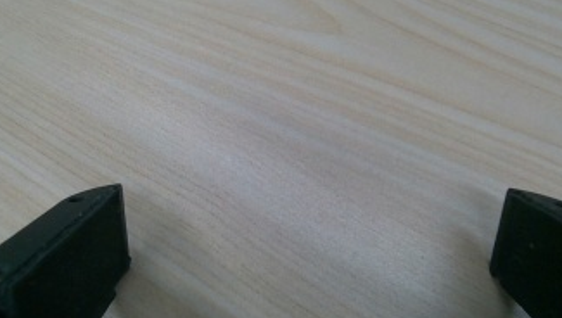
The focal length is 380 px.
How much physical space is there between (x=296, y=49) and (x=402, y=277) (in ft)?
0.268

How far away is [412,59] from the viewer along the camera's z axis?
13.2 centimetres

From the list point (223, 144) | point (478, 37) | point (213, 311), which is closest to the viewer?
point (213, 311)

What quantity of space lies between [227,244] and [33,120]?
7.5cm

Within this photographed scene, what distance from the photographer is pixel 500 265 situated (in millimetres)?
95

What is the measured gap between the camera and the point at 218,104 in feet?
0.396

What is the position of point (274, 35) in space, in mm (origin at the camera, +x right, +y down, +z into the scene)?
(-3, -44, 135)

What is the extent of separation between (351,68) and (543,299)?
8.5 cm

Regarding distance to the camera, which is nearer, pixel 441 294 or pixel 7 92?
pixel 441 294

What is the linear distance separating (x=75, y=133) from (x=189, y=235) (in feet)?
0.164

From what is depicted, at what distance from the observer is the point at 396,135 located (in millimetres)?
117

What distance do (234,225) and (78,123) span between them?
0.060 metres

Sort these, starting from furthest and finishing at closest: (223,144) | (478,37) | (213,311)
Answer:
1. (478,37)
2. (223,144)
3. (213,311)

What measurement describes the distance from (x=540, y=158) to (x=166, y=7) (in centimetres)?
13.6

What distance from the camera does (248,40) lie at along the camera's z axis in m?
0.134

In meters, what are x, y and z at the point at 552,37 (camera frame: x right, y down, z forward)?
(0.097, -0.044, 0.138)

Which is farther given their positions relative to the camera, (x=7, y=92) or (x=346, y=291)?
(x=7, y=92)

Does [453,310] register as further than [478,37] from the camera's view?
No

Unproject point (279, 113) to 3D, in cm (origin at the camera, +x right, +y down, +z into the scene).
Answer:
(-0.1, -1.4, 12.0)

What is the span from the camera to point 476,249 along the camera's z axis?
0.101 meters

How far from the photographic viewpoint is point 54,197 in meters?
0.104

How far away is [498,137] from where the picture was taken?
11.8 cm

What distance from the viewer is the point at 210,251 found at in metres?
0.099
